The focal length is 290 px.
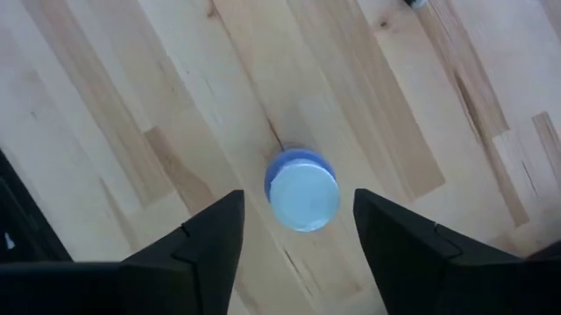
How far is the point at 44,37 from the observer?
0.193m

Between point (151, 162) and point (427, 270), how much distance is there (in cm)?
18.1

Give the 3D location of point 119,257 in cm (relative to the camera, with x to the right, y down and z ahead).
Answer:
(-11.4, 7.4, 20.3)

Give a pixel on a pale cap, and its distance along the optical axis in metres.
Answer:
[301, 194], 0.111 metres

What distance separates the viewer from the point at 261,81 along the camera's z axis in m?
0.189

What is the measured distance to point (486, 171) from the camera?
7.54 inches

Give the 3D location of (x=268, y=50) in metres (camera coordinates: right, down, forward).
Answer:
(-0.006, -0.069, 0.187)

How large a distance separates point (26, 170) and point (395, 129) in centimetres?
26.0

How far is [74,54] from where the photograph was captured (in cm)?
19.4

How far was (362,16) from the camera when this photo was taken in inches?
7.22

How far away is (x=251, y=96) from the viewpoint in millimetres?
190

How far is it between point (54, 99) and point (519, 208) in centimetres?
33.2

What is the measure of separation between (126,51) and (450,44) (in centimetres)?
21.7

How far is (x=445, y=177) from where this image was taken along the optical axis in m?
0.192

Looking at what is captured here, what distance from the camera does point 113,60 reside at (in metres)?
0.193
